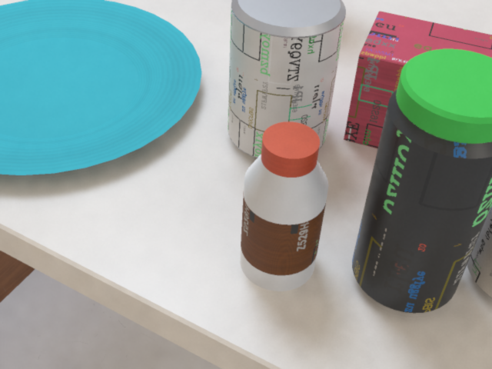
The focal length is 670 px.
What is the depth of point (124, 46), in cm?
57.4
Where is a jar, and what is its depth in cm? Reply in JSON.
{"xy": [428, 182], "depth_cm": 32.0}
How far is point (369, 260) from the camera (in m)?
0.380
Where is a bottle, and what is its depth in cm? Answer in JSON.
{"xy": [283, 208], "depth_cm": 35.4}
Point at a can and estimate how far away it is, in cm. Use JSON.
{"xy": [281, 66], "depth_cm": 42.3}
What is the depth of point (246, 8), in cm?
42.2
